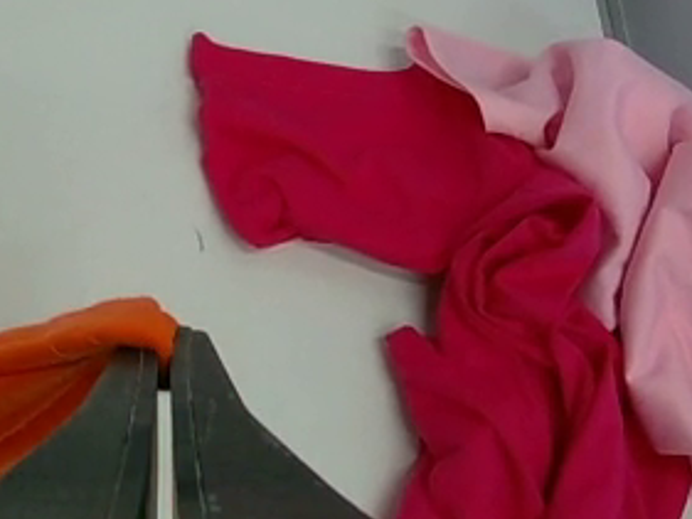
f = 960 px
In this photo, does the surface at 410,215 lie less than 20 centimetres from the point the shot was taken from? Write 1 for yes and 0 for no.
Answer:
0
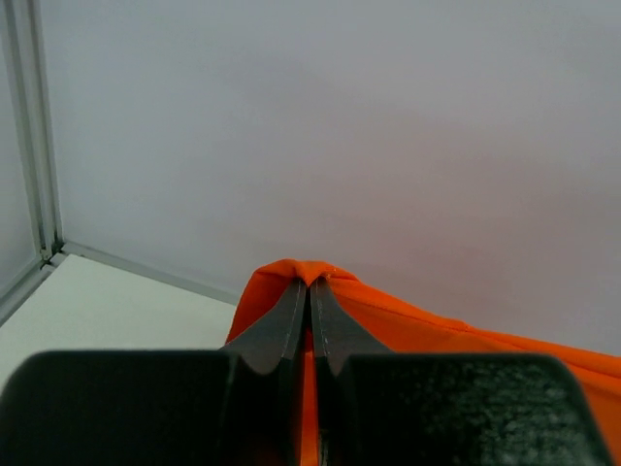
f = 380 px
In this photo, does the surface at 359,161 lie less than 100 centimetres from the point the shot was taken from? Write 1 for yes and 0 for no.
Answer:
1
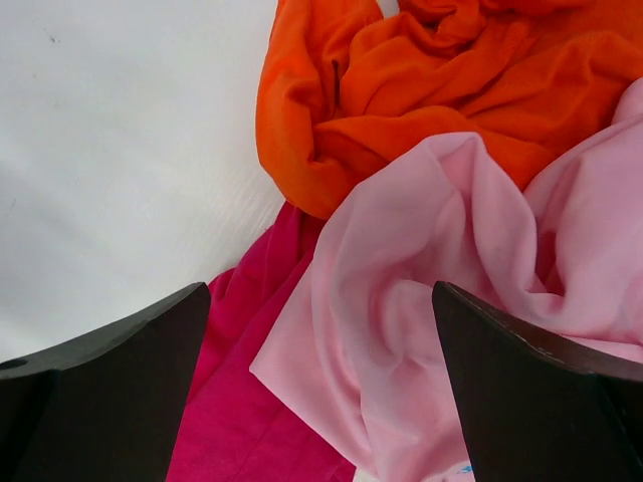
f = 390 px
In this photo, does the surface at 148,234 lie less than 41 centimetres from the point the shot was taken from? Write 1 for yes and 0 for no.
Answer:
1
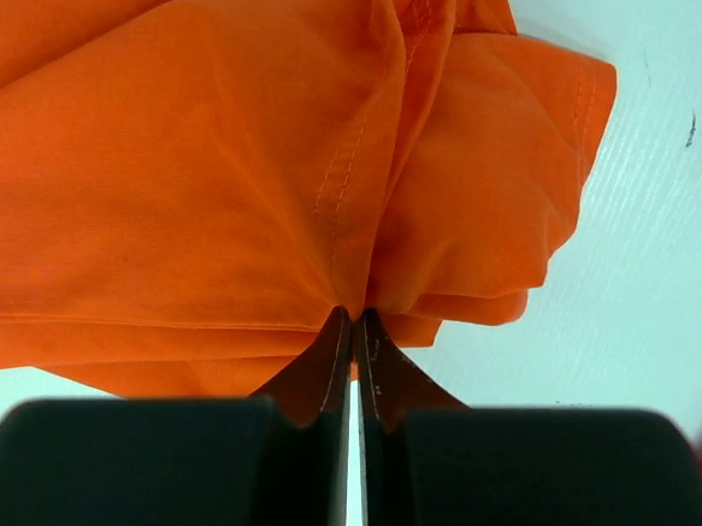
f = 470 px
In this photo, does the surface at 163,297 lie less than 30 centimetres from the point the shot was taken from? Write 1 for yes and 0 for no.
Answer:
1
